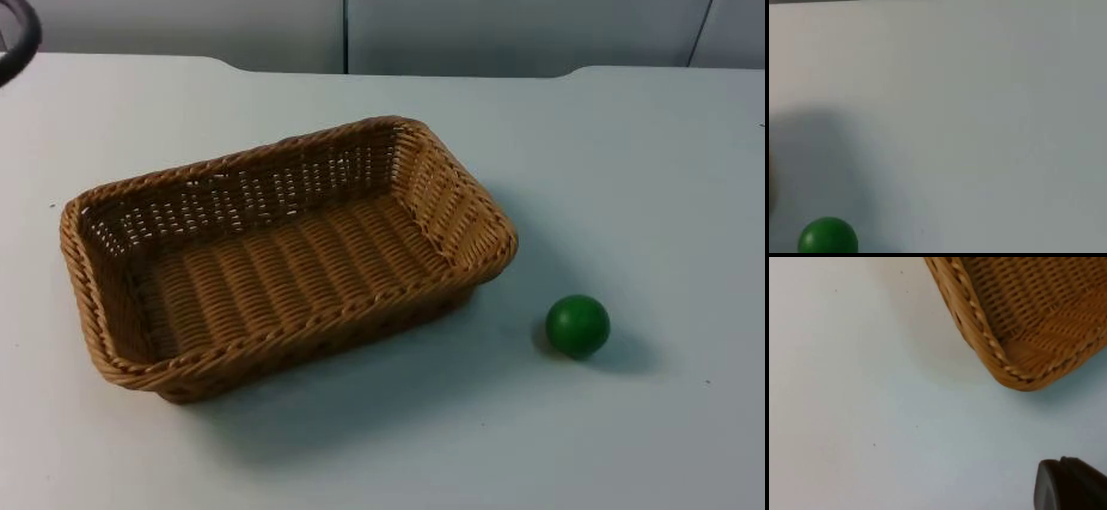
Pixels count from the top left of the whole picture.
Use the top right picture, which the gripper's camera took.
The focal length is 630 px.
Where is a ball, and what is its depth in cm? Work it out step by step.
Pixel: (828, 246)
Edge pixels: (797, 247), (858, 247)
Apparent span = 858 - 797 = 61 px
Actual span ≈ 4.4 cm
Depth = focal length · actual span / apparent span = 630 · 4.4 / 61 = 45.4 cm
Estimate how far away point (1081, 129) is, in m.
0.572
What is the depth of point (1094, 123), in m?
0.577
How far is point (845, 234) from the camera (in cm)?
46.5
